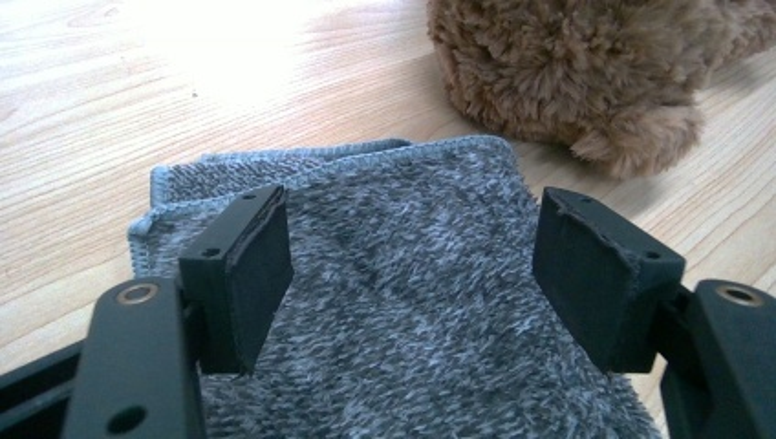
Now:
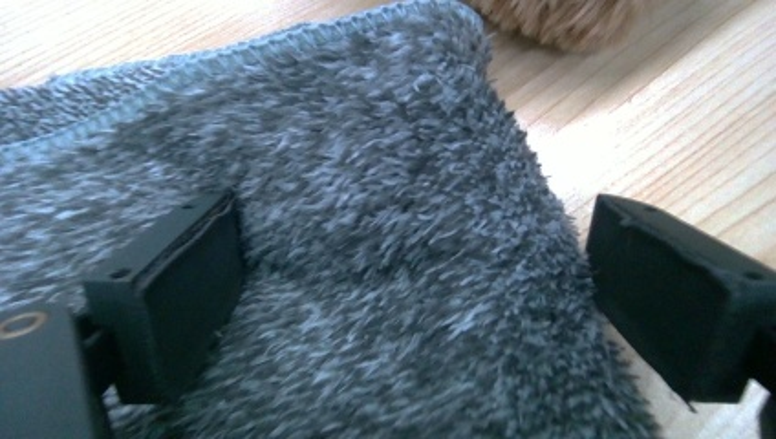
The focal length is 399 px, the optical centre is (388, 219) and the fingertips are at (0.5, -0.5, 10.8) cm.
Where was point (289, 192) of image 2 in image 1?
[410, 240]
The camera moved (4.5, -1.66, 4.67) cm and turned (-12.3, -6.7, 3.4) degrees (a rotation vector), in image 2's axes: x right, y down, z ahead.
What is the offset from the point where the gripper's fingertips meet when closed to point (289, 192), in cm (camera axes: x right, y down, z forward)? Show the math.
In image 1: (410, 240)
Lens distortion: small
Without the rotation = (410, 240) rotated by (12.3, 6.7, -3.4) degrees = (457, 151)
Shift in x = 457 - 289 = 168 px
Pixels from centre = 457 - 388 = 69 px
Depth = (focal length * move right - pixels from centre * move ahead) / shift = (399 * 4.5 - 69 * 4.67) / 168 = (1795.5 - 322.23) / 168 = 1473.27 / 168 = 8.8 cm
Right of the camera = (x - centre x) * depth / focal length = (289 - 388) * 8.8 / 399 = -2.2 cm
Down from the camera = (y - centre y) * depth / focal length = (192 - 219) * 8.8 / 399 = -0.6 cm
Offset = (right, down, depth) - fingertips = (-2.2, -0.6, 8.8) - (0.5, -0.5, 10.8) = (-2.7, -0.1, -2.0) cm
Between the fingers? maybe
